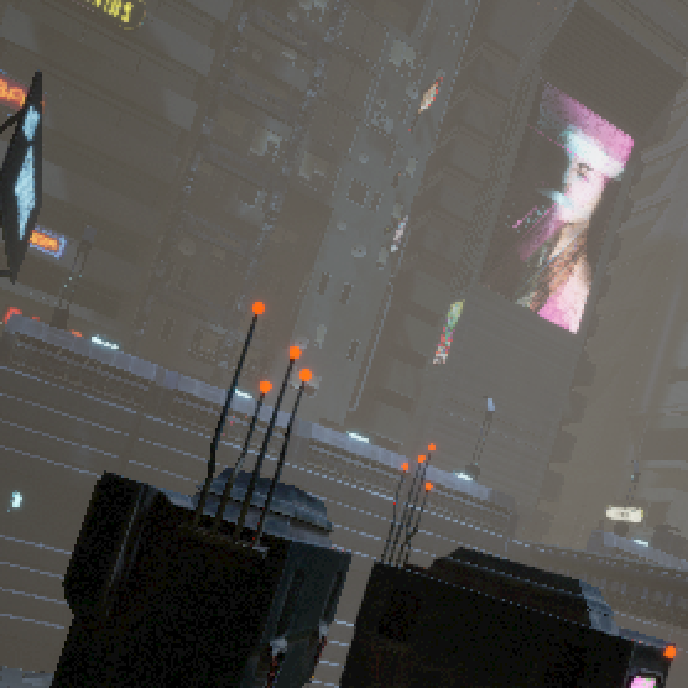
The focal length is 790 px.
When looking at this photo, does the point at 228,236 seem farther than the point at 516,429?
No

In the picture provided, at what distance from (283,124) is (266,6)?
640 cm

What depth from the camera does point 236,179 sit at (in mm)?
48496

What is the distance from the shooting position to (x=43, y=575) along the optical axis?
3044 cm

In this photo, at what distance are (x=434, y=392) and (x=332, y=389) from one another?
6476mm

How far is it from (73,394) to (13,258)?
1424 centimetres

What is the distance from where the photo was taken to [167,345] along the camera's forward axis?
4584cm

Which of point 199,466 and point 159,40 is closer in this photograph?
point 199,466

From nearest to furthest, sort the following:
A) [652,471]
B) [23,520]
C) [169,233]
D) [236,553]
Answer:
1. [236,553]
2. [23,520]
3. [169,233]
4. [652,471]

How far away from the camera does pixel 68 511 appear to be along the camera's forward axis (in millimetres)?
31291

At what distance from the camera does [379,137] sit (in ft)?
170

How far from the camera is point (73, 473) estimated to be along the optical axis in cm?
3137

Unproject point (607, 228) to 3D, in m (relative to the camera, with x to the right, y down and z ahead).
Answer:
(19.68, -7.96, 59.74)

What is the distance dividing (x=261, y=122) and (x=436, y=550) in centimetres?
2698

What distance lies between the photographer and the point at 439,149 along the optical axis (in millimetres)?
57254

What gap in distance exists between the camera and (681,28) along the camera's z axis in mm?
55505

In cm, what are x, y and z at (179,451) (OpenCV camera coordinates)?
(-656, 466, 3285)

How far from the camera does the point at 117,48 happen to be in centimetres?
4457

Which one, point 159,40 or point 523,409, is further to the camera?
point 523,409

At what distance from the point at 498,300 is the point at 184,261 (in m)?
19.3

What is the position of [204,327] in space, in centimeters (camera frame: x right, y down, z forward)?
(-763, -37, 4684)

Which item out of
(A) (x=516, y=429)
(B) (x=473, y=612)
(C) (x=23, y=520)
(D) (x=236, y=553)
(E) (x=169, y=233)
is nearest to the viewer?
(D) (x=236, y=553)

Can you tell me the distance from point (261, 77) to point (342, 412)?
1969 centimetres
